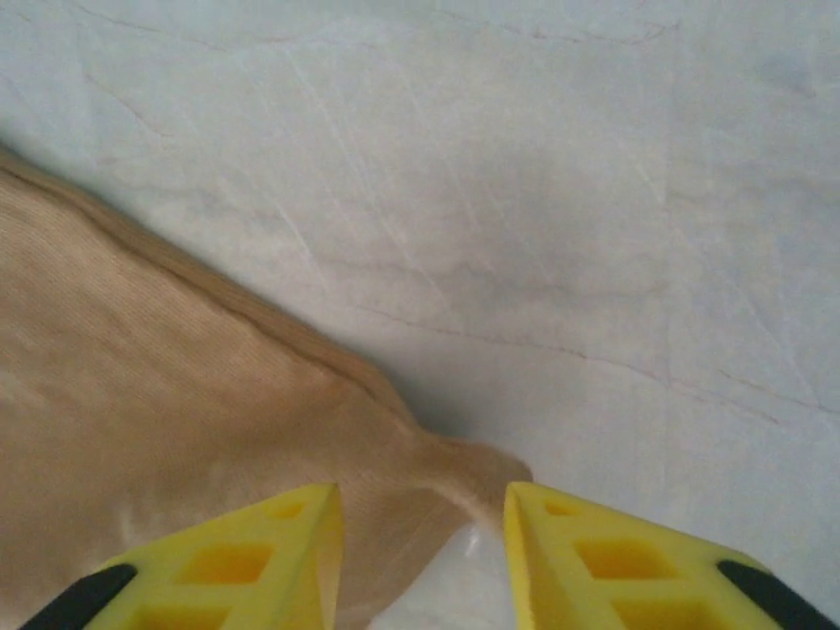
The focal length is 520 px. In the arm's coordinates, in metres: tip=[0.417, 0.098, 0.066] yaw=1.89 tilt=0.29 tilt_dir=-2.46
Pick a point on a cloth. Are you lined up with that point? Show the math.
Cloth: pixel (171, 400)
Going straight down, the gripper lands at: (440, 408)
Gap right in the picture ≈ -0.082 m
Gap up in the picture ≈ -0.002 m
Picture right, in the arm's axes = (cos(yaw), sin(yaw)) = (cos(1.89), sin(1.89)) = (-0.314, 0.949)
Picture up, in the arm's axes = (-sin(yaw), cos(yaw)) = (-0.949, -0.314)
Move = gap right · picture right + gap up · picture up = -0.082 · (-0.314, 0.949) + (-0.002) · (-0.949, -0.314) = (0.028, -0.077) m
Goal = tip + move = (0.417, 0.098) + (0.028, -0.077) = (0.445, 0.021) m
Length of the move = √(0.028² + (-0.077)²) = 0.082 m
Lined up (within 0.02 m)? 0.082 ≥ 0.02, so no
